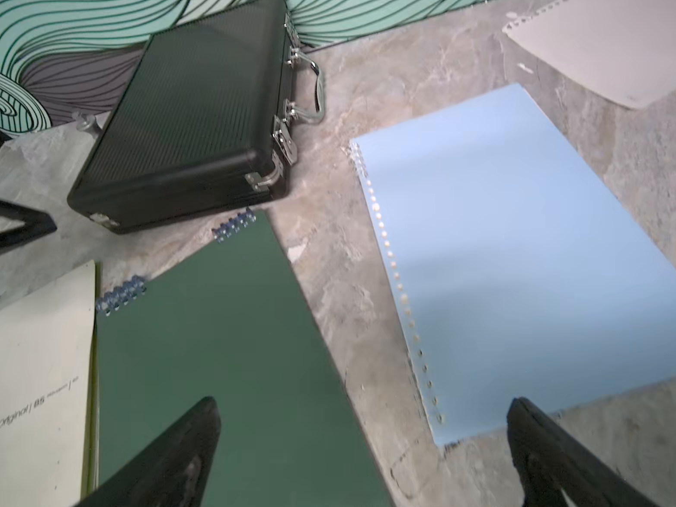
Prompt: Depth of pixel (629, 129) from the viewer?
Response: 0.239 metres

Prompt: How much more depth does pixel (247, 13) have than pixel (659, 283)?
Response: 0.216 metres

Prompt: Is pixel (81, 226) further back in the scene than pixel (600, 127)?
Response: Yes

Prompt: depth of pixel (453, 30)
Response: 0.368 metres

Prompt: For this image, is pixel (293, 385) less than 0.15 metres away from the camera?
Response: No

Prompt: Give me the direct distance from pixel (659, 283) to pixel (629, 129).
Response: 0.141 metres

